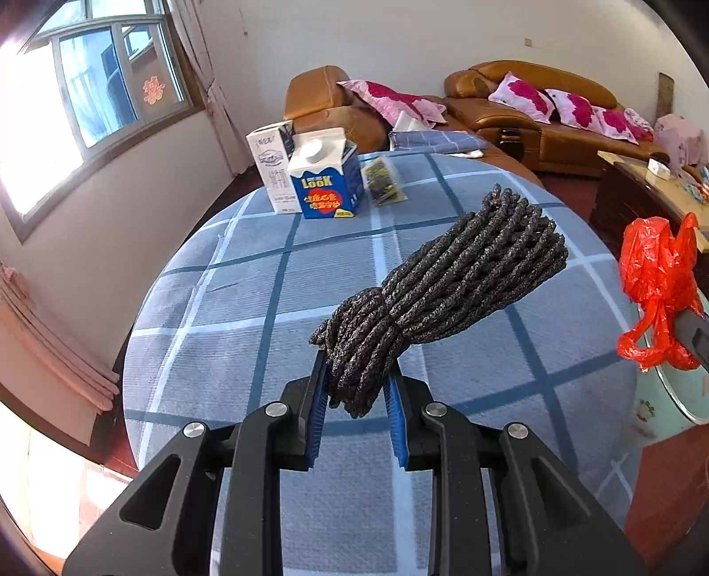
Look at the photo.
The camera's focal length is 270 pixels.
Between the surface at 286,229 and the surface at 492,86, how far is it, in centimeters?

Roughly 226.0 centimeters.

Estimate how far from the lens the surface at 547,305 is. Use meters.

Roughly 0.191 meters.

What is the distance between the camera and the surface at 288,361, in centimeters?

Roughly 21.3 centimeters.

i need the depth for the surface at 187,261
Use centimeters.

Roughly 34.6 centimeters.

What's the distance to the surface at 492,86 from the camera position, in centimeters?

Roughly 150.9 centimeters.

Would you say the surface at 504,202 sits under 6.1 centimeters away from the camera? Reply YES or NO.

NO.

